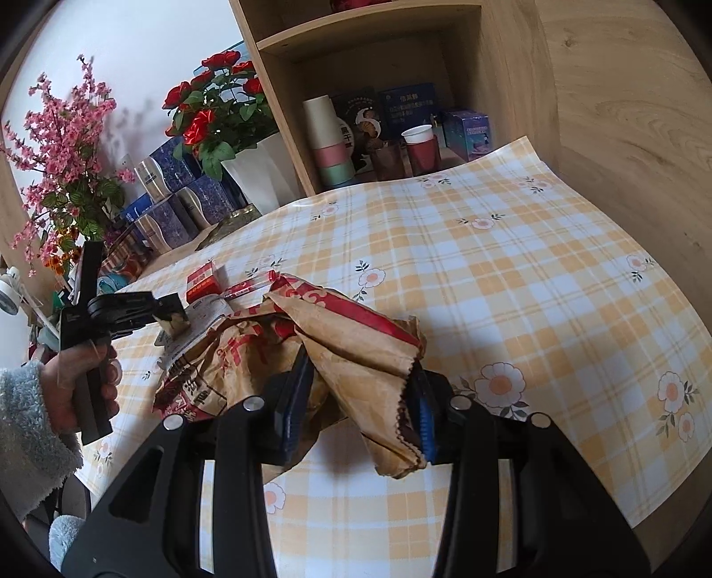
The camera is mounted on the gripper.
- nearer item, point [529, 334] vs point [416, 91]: Point [529, 334]
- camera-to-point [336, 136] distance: 484 millimetres
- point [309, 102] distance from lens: 431 millimetres
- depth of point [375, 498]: 138 millimetres
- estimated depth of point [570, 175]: 386 millimetres
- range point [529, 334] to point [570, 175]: 427 millimetres
